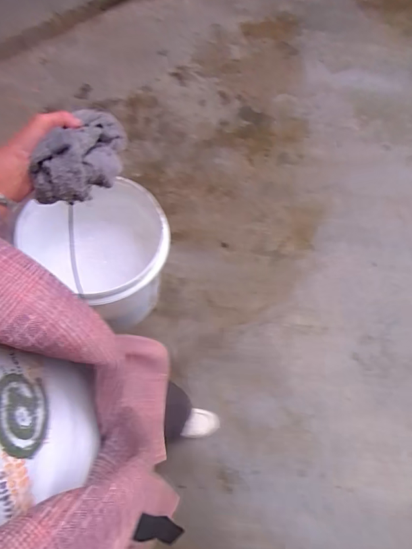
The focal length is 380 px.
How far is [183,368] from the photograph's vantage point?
142.8 centimetres

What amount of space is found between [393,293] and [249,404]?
741 millimetres

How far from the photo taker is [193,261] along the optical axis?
5.372ft

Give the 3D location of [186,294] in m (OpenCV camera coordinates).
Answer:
(-0.079, 0.082, 1.559)

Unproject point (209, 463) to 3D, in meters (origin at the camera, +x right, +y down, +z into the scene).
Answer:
(0.012, 0.625, 1.266)

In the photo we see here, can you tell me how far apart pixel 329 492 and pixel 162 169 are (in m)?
1.490

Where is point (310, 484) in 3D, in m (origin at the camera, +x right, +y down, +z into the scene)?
(0.336, 0.677, 1.234)

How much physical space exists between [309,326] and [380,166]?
919mm

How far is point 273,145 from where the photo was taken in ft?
6.327

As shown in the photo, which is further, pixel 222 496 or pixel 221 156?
pixel 221 156

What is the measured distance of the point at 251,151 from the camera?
6.271 ft

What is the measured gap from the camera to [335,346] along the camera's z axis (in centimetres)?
144.5

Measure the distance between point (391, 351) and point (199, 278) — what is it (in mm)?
792

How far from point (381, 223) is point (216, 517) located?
134.1 cm

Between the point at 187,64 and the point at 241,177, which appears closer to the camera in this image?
the point at 241,177

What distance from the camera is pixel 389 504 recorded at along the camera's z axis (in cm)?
122.3

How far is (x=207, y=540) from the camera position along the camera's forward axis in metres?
1.174

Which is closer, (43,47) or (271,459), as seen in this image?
(271,459)

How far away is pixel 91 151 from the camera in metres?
0.505

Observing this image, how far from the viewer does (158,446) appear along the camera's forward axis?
69.5 centimetres

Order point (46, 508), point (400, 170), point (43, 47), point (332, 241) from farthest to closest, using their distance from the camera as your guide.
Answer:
point (43, 47) → point (400, 170) → point (332, 241) → point (46, 508)

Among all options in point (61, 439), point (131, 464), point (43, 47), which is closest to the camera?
point (131, 464)

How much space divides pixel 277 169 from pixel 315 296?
68.3 centimetres
